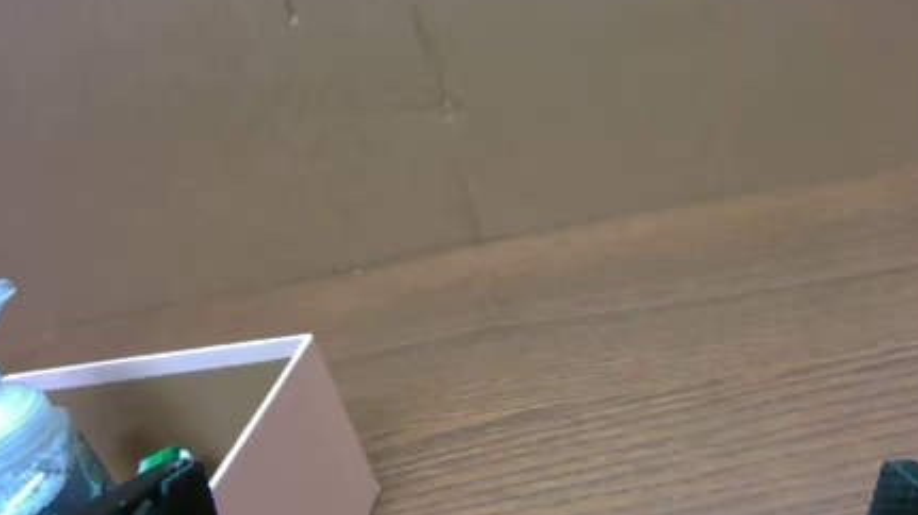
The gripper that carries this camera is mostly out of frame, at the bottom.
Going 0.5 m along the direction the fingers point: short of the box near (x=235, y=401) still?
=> no
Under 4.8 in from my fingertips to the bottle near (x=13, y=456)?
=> no
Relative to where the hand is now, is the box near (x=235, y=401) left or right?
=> left
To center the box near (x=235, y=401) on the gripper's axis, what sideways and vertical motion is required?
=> left 0.156 m, then down 0.152 m
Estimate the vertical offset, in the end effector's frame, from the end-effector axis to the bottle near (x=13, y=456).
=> down 0.123 m
